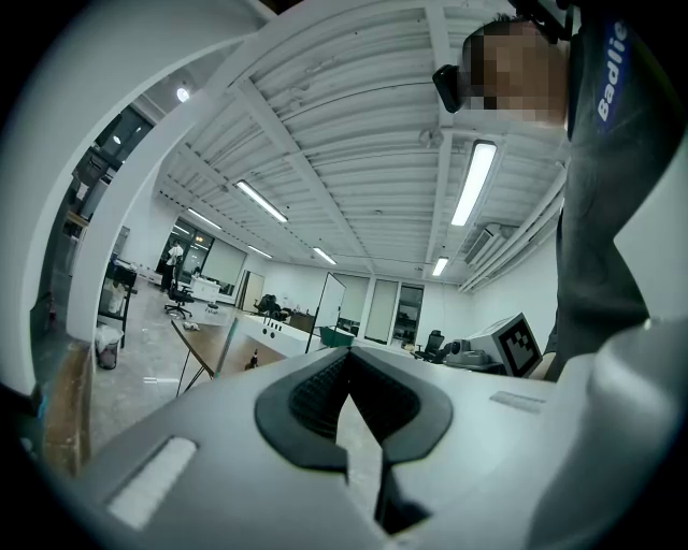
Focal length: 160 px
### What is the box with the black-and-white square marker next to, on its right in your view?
The person in dark clothes

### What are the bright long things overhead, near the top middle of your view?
Ceiling lights

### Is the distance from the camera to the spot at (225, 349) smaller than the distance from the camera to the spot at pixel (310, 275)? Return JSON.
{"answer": true}

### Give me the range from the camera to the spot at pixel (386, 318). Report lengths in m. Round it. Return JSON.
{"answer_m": 5.1}

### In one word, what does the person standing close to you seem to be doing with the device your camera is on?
Unclear

